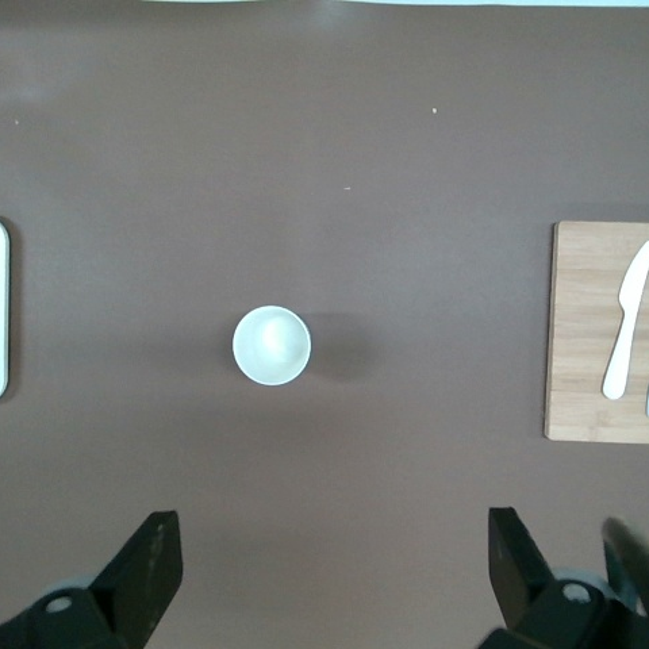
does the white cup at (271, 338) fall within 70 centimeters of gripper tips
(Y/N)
Y.

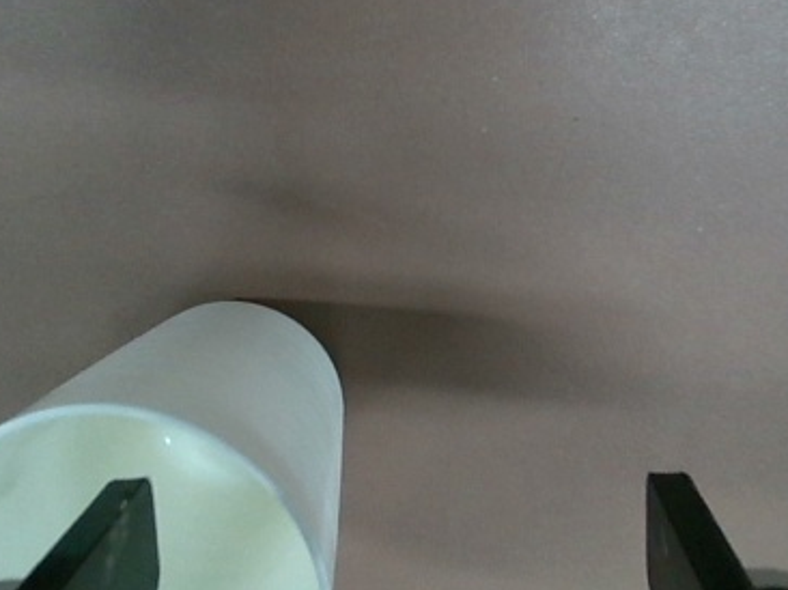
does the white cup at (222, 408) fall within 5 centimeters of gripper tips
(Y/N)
Y.

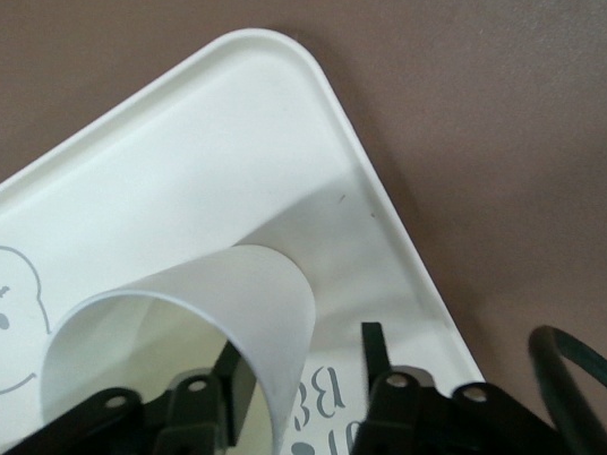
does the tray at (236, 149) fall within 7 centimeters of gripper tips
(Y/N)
N.

